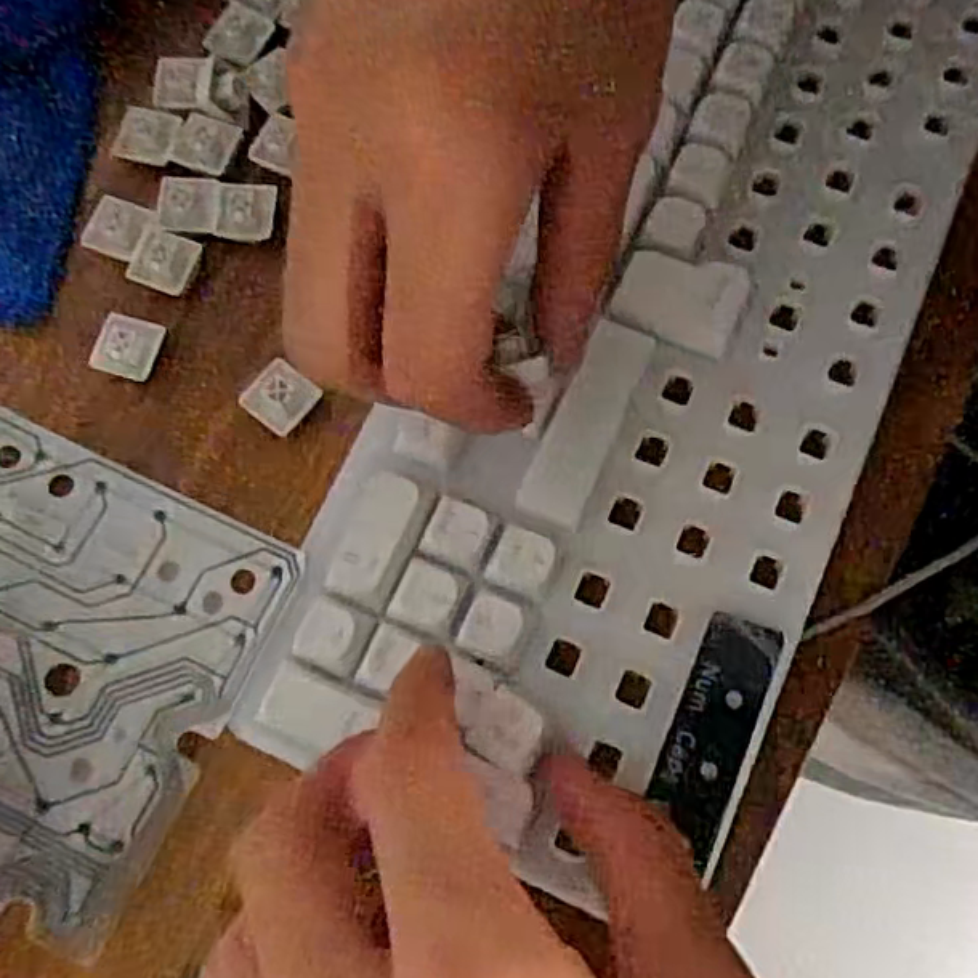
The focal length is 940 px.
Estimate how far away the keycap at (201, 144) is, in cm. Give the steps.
Endpoints: (174, 135), (235, 155)
Actual span ≈ 1.9 cm
Apparent span = √((235 - 174)² + (155 - 135)²) = 64 px
Depth = focal length × actual span / apparent span = 940 × 1.9 / 64 = 27.9 cm
